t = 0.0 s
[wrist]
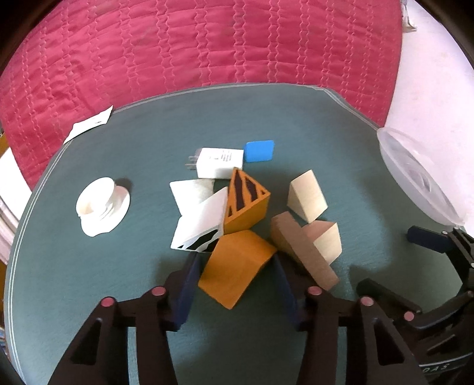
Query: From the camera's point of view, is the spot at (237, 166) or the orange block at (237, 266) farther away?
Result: spot at (237, 166)
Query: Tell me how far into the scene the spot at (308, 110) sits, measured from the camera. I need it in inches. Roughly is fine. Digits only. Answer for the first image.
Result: 12
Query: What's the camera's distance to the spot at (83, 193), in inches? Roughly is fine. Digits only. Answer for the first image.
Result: 5
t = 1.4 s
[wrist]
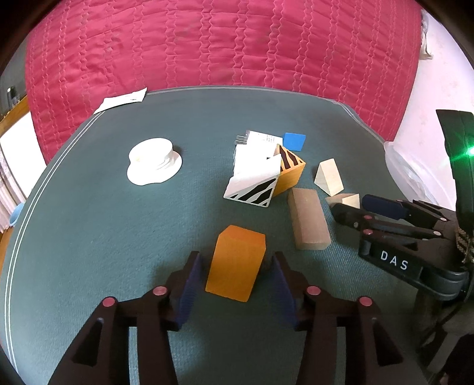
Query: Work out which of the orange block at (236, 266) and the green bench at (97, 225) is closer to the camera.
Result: orange block
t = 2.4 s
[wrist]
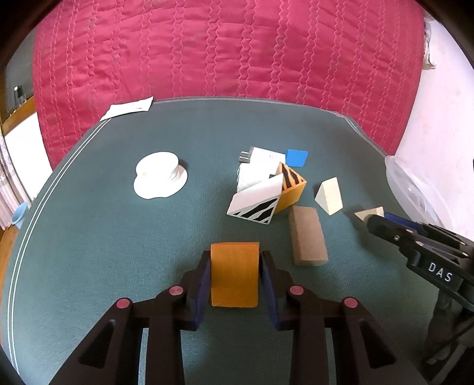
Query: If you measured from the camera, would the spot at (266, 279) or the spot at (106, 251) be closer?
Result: spot at (266, 279)
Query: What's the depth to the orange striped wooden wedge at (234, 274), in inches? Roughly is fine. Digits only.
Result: 4
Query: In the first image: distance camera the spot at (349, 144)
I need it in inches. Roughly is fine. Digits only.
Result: 9
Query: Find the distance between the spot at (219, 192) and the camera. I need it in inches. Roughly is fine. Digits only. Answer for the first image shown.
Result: 5
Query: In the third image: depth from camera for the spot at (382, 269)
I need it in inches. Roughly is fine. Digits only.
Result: 6
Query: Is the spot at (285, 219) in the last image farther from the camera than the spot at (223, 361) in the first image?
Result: Yes
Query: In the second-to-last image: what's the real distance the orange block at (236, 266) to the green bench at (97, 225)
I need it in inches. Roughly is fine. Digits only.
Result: 5
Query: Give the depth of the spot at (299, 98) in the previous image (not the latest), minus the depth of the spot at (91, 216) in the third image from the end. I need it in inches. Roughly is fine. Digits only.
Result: 12
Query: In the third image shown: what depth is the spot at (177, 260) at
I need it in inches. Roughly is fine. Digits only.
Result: 5
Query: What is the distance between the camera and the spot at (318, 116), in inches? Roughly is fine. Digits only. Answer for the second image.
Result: 14
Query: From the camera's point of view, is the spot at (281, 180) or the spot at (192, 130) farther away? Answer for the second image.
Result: spot at (192, 130)
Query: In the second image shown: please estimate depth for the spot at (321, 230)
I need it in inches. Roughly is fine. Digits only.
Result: 5
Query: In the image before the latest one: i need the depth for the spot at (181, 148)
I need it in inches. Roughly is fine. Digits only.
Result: 8
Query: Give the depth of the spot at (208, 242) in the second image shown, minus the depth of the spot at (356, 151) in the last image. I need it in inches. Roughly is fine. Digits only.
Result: -7
